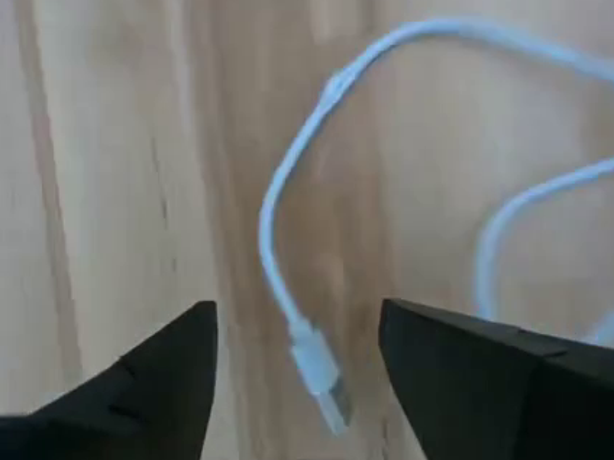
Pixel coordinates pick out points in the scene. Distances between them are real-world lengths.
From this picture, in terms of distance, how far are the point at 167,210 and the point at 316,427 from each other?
3.22 inches

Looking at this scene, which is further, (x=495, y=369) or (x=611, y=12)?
(x=611, y=12)

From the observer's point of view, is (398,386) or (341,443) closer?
(398,386)

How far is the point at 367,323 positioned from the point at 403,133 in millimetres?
58

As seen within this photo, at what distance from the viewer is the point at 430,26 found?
14.5 centimetres

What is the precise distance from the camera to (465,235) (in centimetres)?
14.3

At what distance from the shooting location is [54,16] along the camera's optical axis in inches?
6.04

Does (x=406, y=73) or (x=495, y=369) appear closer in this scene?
(x=495, y=369)

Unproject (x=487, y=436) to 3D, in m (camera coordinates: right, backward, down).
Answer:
(0.026, -0.070, 0.030)

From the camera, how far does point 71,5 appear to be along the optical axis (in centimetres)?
15.3

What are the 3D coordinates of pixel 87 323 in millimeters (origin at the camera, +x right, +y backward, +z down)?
(-73, -148, 31)

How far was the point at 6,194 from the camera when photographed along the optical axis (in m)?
0.152

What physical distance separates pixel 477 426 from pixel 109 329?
117 mm

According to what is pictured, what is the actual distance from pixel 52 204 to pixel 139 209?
32mm

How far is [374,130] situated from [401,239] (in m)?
0.034

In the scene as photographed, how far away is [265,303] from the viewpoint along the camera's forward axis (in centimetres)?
14.5

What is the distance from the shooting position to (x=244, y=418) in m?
0.143

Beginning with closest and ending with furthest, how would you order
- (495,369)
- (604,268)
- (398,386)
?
1. (495,369)
2. (398,386)
3. (604,268)

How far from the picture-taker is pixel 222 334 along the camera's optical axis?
0.146 meters

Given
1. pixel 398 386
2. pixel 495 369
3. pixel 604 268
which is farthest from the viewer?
pixel 604 268

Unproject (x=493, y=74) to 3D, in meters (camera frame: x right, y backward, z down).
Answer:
(0.054, -0.145, -0.045)

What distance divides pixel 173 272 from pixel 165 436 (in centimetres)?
9.1

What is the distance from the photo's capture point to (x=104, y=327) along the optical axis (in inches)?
5.81
